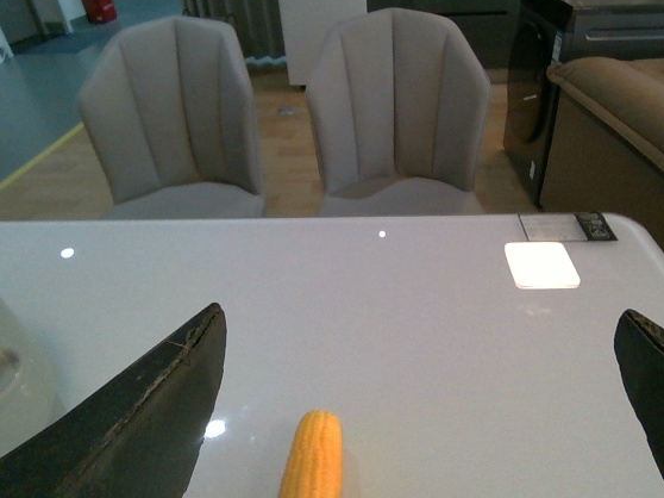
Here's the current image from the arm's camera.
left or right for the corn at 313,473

Hmm, left.

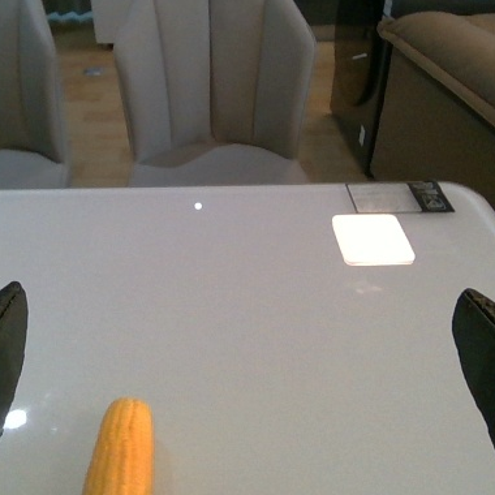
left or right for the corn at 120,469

Hmm, left.

